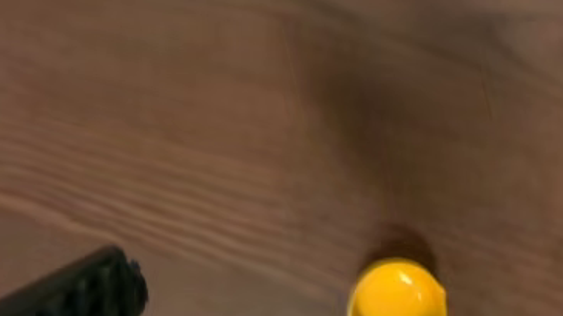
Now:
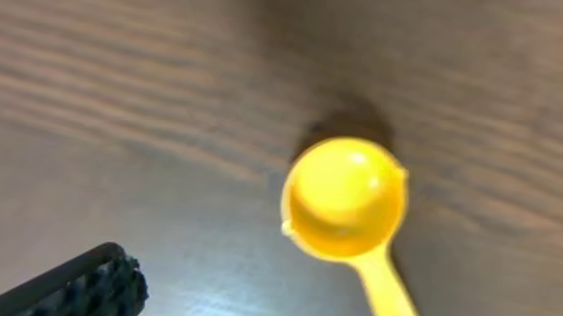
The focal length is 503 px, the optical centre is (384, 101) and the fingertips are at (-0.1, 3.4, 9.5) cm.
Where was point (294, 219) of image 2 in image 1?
out of view
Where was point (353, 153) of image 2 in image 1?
[402, 273]
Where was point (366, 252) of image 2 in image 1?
out of view
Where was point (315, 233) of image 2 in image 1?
out of view
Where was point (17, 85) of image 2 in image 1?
[159, 220]
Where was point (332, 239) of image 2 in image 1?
out of view
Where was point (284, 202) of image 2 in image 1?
out of view
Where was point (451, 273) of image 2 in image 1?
out of view
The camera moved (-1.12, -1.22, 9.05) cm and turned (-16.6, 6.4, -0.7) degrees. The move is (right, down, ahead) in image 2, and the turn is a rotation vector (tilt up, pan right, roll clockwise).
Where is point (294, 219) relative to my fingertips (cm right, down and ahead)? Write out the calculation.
Same point in image 1: out of view, so can't triangulate
Depth ≈ 26.7 cm
Right of the camera = (x - centre x) * depth / focal length = (294 - 384) * 26.7 / 503 = -4.8 cm
Down from the camera = (y - centre y) * depth / focal length = (219 - 101) * 26.7 / 503 = 6.3 cm
Offset = (right, down, depth) - fingertips = (-4.8, 6.3, 26.7) - (-0.1, 3.4, 9.5) = (-4.7, 2.9, 17.2) cm
Between the fingers? no
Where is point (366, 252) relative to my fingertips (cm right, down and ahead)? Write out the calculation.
Same point in image 1: out of view, so can't triangulate
Depth ≈ 26.9 cm
Right of the camera = (x - centre x) * depth / focal length = (366 - 384) * 26.9 / 503 = -1.0 cm
Down from the camera = (y - centre y) * depth / focal length = (252 - 101) * 26.9 / 503 = 8.1 cm
Offset = (right, down, depth) - fingertips = (-1.0, 8.1, 26.9) - (-0.1, 3.4, 9.5) = (-0.9, 4.7, 17.4) cm
Between the fingers? no
